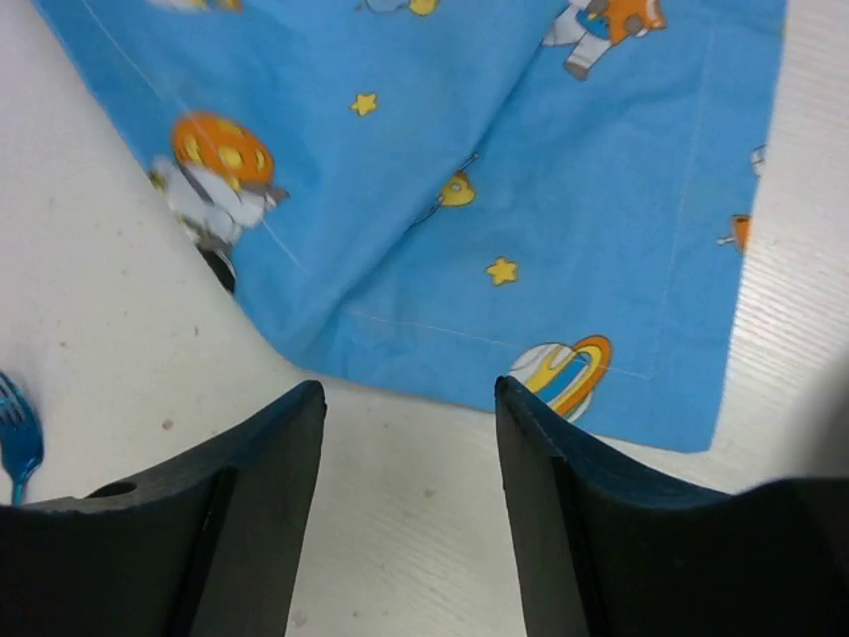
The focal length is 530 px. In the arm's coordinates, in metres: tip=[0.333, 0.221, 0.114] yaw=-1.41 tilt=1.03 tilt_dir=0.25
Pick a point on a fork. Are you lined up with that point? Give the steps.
Fork: pixel (21, 441)
Spot straight below the gripper: (444, 393)
Offset right in the image ≈ -0.211 m
Offset up in the image ≈ -0.021 m
Image right, in the arm's axes = (cos(yaw), sin(yaw)) = (cos(-1.41), sin(-1.41)) = (0.160, -0.987)
Image up, in the arm's axes = (-sin(yaw), cos(yaw)) = (0.987, 0.160)
Move = offset right × image right + offset up × image up = -0.211 × (0.160, -0.987) + (-0.021) × (0.987, 0.160) = (-0.054, 0.205) m
Target = tip + move = (0.333, 0.221) + (-0.054, 0.205) = (0.279, 0.426) m
Length of the move = √((-0.054)² + 0.205²) = 0.212 m
Lined up (within 0.02 m)? 0.212 ≥ 0.02, so no
